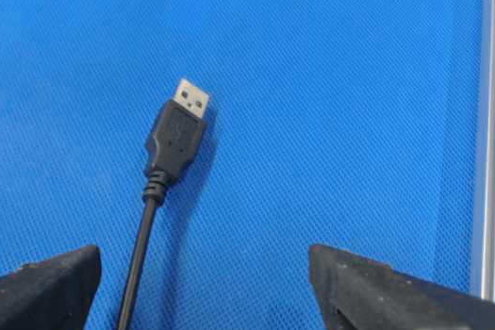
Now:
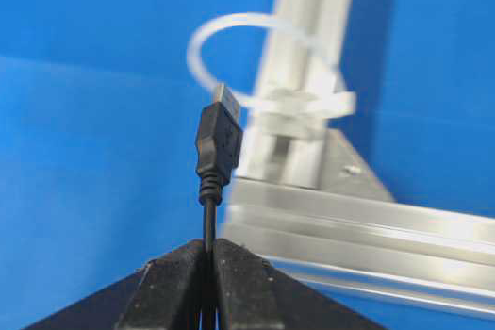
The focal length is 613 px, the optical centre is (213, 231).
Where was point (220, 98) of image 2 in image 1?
moved
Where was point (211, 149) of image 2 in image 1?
moved
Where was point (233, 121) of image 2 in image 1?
moved
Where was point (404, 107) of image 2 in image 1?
out of view
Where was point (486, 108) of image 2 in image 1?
out of view
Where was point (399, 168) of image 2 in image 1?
out of view
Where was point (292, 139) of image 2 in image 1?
out of view
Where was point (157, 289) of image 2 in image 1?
on the gripper
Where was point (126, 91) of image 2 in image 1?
out of view
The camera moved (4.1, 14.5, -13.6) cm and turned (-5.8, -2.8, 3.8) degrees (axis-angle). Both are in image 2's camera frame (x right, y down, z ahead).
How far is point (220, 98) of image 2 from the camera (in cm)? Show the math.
Match in image 1: it moved, so can't triangulate
Depth by eye ≈ 17.4 cm
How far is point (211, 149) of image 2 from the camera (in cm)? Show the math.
Match in image 1: it moved, so can't triangulate
Depth by eye ≈ 16.7 cm
